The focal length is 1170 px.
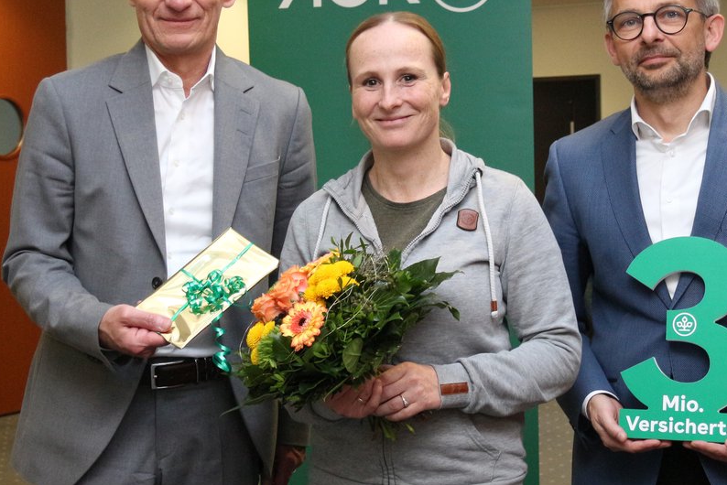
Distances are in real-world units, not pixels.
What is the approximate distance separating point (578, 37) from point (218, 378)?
9.77 m

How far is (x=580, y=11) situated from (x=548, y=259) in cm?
986

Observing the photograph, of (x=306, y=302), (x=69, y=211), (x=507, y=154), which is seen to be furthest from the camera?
(x=507, y=154)

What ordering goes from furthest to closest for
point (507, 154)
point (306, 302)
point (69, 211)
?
point (507, 154)
point (69, 211)
point (306, 302)

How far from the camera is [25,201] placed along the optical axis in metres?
2.08

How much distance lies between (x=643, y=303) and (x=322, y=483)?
0.67 m

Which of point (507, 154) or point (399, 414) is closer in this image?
point (399, 414)

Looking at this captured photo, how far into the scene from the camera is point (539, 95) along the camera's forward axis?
1193 centimetres

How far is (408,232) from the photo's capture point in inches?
77.1

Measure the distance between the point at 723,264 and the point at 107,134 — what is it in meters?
1.11

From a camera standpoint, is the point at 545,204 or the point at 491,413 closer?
the point at 491,413

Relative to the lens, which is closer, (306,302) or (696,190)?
(306,302)

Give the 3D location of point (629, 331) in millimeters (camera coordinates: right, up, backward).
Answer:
(492, -165, -2148)

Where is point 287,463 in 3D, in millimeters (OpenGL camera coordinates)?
(-148, -436, -2317)

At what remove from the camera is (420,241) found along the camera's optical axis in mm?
1928

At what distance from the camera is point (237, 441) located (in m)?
2.19

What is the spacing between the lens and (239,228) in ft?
7.06

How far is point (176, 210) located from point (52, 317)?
29 centimetres

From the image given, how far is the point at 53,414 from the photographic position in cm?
212

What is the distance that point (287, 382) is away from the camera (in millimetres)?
1717

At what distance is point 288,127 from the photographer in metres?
2.28

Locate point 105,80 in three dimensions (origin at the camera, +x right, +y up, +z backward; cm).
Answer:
(-47, 29, -214)

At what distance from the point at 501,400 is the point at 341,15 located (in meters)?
1.90
